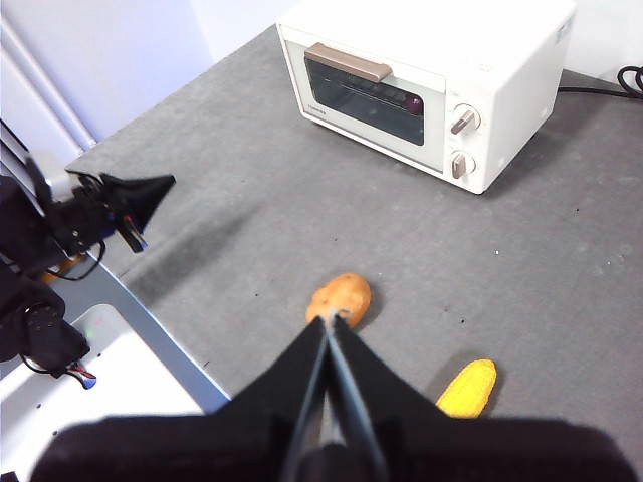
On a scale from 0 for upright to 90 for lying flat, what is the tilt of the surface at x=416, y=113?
roughly 1 degree
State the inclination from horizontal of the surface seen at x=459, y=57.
roughly 0 degrees
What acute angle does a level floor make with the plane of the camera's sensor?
roughly 38 degrees
